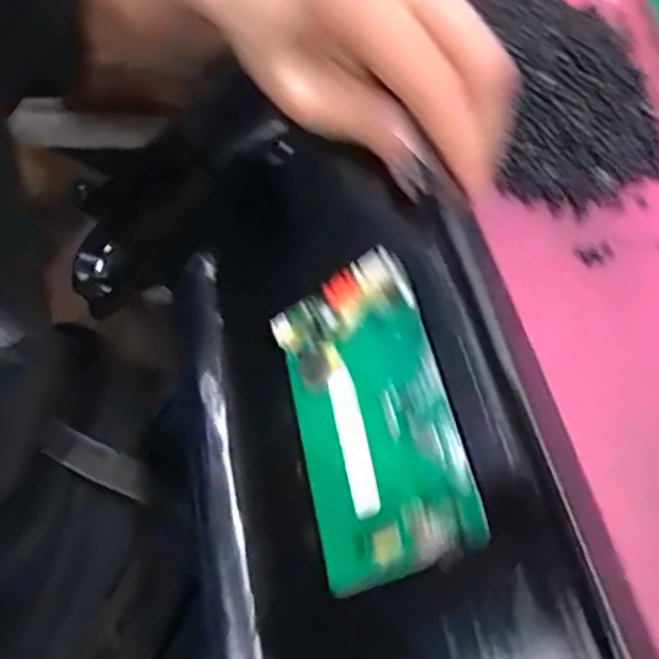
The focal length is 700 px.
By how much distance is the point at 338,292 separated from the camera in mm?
273

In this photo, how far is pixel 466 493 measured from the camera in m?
0.222

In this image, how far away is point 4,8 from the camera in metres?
0.350

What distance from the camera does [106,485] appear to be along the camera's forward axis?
1.407ft

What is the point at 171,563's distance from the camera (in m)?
0.431

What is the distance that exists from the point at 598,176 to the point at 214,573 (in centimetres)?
27.7

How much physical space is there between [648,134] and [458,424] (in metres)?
0.245

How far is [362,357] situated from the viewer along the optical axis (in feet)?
0.857

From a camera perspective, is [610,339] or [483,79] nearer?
[483,79]

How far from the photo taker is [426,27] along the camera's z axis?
0.223m

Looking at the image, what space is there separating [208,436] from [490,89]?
171 millimetres

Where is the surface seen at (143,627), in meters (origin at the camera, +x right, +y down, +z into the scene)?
(-0.110, 0.176, 0.413)

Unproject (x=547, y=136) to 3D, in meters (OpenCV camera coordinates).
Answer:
(0.116, -0.102, 0.371)

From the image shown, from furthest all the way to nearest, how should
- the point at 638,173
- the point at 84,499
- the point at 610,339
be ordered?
the point at 84,499 → the point at 638,173 → the point at 610,339

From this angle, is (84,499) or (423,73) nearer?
(423,73)

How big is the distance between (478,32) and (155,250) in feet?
0.753

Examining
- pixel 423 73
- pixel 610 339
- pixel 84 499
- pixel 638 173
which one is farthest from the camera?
pixel 84 499

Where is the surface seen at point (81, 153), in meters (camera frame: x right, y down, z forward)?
(-0.137, -0.097, 0.386)

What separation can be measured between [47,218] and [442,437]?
27.4 cm

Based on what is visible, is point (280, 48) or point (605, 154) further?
point (605, 154)

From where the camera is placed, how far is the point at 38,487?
1.329ft

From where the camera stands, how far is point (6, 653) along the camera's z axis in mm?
371

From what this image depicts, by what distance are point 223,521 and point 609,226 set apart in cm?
24.0
